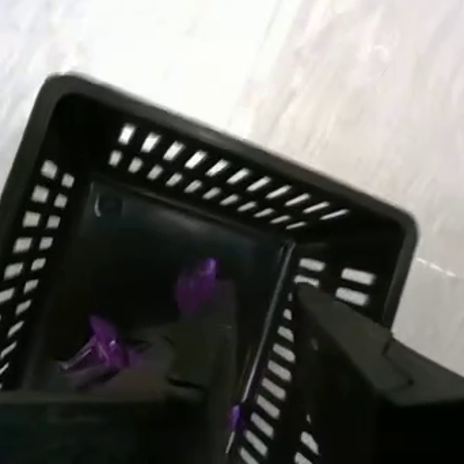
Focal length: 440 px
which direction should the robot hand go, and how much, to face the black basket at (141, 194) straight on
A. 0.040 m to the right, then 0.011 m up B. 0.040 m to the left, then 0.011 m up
B
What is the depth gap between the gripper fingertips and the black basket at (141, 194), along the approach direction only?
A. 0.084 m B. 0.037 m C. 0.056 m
C
